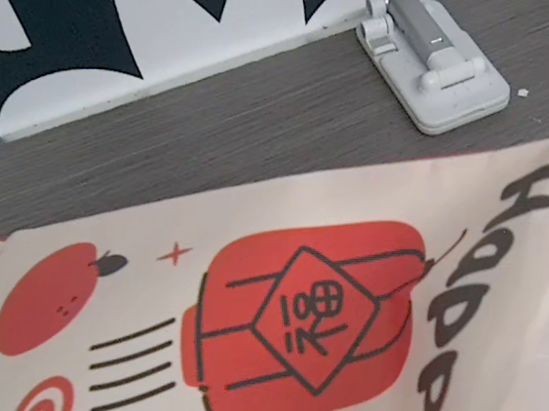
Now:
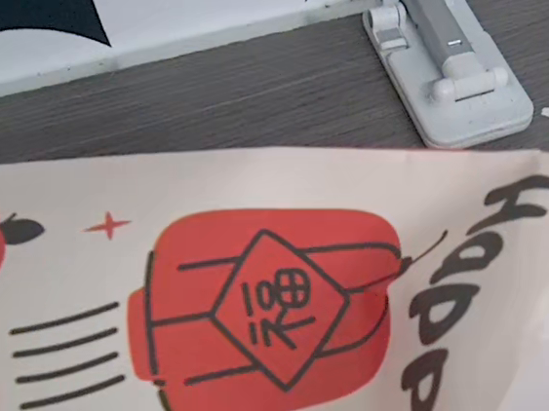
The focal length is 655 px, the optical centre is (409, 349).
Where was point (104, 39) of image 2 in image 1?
[138, 73]
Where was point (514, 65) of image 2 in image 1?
[490, 56]
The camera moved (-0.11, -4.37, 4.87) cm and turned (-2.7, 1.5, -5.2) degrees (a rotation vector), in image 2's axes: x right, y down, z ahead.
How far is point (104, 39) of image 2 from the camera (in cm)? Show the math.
Same point in image 1: (138, 73)
Lens distortion: small, but non-square pixels can throw off triangulation
Depth ≈ 38.3 cm
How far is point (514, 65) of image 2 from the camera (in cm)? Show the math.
Same point in image 1: (490, 56)
Lens distortion: small, but non-square pixels can throw off triangulation
Depth ≈ 39.0 cm
